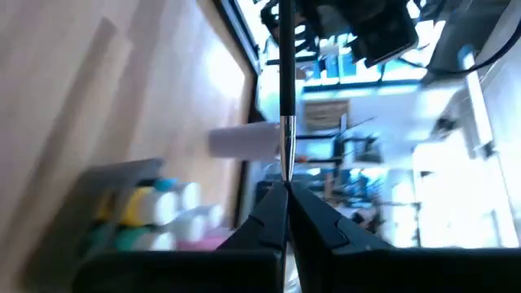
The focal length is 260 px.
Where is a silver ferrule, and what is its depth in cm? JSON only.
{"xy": [288, 127], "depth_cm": 10.0}
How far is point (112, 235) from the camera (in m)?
0.206
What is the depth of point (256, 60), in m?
0.689
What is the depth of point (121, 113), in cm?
30.0
